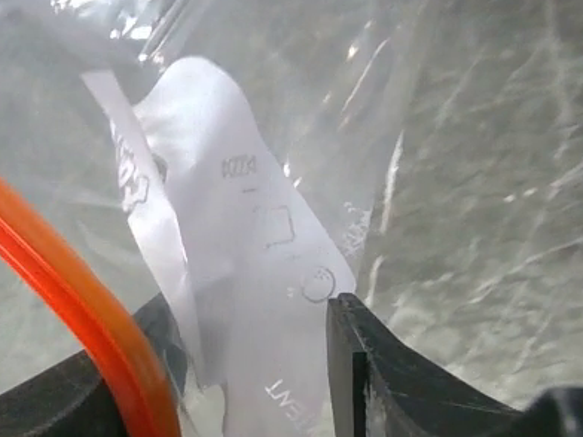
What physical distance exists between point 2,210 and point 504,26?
1.136ft

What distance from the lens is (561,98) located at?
0.356 metres

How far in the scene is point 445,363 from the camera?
35.1 centimetres

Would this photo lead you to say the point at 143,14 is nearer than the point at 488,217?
No

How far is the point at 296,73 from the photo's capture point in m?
0.429

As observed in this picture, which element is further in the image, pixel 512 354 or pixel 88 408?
pixel 512 354

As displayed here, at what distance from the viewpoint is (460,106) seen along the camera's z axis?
0.380 m

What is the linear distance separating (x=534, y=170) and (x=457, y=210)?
46mm

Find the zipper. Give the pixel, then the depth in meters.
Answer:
(11, 232), 0.095 meters

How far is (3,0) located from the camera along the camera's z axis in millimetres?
579

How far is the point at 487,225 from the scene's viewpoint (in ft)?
1.173

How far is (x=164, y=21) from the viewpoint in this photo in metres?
0.485

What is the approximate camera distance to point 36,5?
1.835 feet

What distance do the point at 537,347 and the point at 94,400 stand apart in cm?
29.4

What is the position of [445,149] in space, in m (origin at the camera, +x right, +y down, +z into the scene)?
(0.089, -0.040, 0.377)

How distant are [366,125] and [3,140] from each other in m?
0.317

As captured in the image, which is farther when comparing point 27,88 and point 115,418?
point 27,88

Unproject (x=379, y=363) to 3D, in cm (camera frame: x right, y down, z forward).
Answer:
(1.3, 2.2, 9.7)
